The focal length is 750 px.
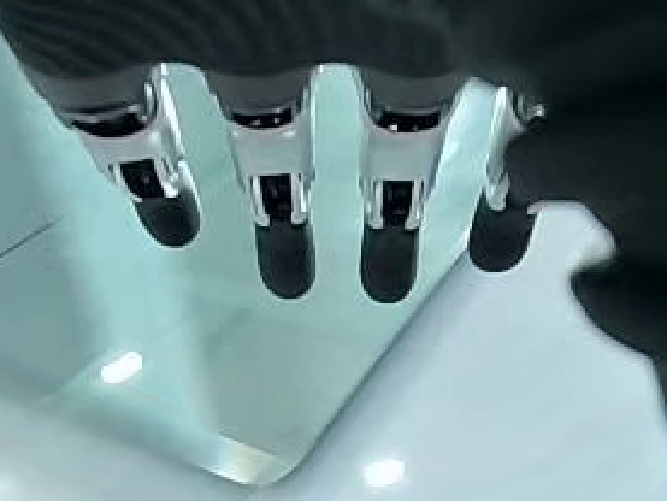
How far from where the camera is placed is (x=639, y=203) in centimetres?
6.3

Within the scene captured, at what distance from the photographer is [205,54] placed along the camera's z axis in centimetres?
9.1

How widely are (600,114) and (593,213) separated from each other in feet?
0.04

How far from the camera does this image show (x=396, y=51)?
0.297 ft

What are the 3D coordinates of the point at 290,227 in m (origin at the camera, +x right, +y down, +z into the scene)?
(-0.011, -0.005, 0.190)

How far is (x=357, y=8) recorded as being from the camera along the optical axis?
0.08 m

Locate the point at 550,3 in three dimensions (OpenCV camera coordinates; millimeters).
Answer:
(16, -18, 59)

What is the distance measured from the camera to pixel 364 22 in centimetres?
8.6

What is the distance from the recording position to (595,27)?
5.8cm

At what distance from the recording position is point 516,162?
0.243 ft

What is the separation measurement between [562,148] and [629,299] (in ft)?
0.05

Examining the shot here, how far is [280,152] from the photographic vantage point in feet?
0.55

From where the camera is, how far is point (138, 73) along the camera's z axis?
0.11m

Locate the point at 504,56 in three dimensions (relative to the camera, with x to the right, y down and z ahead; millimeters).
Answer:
(14, -16, 66)

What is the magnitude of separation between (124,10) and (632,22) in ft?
0.17
